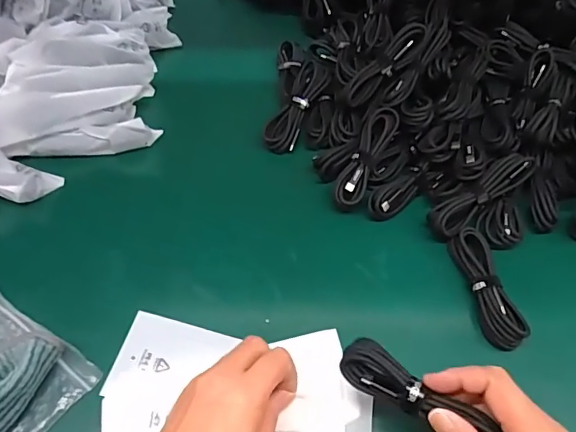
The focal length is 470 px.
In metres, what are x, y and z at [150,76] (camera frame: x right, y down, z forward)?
(-0.158, -0.160, 0.547)

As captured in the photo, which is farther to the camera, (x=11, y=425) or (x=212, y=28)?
(x=212, y=28)

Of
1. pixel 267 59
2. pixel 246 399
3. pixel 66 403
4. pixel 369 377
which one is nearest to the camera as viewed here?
pixel 246 399

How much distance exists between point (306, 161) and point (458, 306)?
21.0 centimetres

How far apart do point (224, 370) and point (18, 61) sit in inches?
16.11

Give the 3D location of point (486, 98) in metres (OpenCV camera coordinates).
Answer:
(0.214, -0.127, 0.510)

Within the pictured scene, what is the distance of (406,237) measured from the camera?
45.2cm

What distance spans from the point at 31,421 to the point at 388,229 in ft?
1.112

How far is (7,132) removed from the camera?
477 millimetres

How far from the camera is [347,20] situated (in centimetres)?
56.8

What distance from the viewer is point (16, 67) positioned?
0.491 meters

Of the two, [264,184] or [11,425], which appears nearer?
[11,425]

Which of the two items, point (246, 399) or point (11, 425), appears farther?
point (11, 425)

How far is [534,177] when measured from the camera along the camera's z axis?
46.1cm

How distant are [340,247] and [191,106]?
0.850 ft

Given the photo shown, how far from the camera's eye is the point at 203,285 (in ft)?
1.450

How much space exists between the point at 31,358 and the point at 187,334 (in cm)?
11.5

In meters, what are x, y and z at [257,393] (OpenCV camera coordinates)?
(-0.019, 0.109, 0.292)

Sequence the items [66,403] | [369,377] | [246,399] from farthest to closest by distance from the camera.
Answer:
[66,403] > [369,377] > [246,399]

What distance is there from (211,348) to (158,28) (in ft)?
1.313

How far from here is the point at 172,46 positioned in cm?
59.7

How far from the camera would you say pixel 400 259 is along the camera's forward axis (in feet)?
1.445

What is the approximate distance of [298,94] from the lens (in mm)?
514
